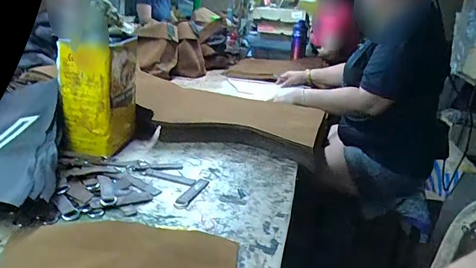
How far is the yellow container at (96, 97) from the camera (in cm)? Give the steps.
Edge pixels: (96, 46), (96, 157)
Real size ≈ 23.6 cm
Size in the image = 157 - 46 = 111 px
Focal length ≈ 390 px
Depth = focal length · real size / size in the image = 390 · 23.6 / 111 = 82.9 cm
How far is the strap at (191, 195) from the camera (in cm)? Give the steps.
Edge pixels: (176, 208), (205, 179)
Real size ≈ 7.3 cm
Size in the image = √((205 - 176)² + (208 - 179)²) = 41 px
Depth = focal length · real size / size in the image = 390 · 7.3 / 41 = 69.4 cm
